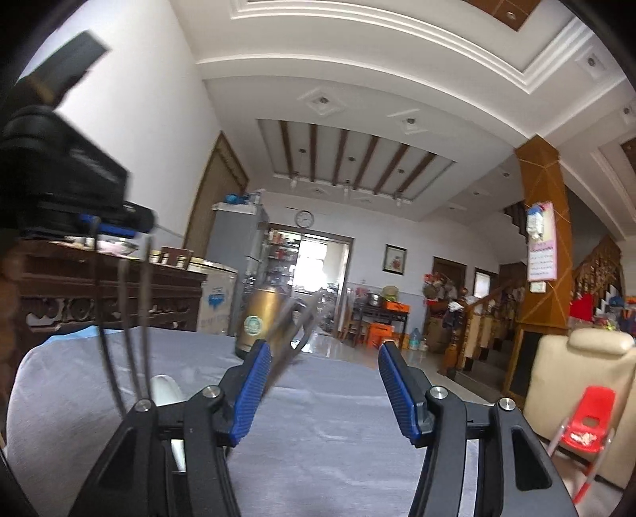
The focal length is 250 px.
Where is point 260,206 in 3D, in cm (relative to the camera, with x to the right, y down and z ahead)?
(-85.2, -102.4, 317.1)

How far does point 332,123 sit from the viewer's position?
2413mm

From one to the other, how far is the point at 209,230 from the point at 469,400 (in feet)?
12.259

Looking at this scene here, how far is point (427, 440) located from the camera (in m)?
0.065

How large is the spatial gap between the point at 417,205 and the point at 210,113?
12.713ft

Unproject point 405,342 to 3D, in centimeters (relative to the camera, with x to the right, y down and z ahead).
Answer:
(167.6, 123.9, 463.5)

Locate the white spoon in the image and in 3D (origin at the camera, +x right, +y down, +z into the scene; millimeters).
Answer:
(165, 388), at (-113, 78, 137)

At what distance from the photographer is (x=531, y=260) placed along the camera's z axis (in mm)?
1607

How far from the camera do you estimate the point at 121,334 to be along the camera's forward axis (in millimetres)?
463

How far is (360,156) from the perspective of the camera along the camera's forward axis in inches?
125.68

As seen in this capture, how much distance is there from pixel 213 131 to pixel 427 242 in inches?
182.02

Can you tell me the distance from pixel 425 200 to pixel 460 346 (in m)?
2.622

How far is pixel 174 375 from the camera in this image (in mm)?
383

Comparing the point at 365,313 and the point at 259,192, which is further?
the point at 365,313

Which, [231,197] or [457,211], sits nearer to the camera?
[231,197]

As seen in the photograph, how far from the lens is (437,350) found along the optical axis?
435.6 centimetres

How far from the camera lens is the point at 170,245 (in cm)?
218.5

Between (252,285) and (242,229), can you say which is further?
(252,285)

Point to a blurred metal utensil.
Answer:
[292,338]
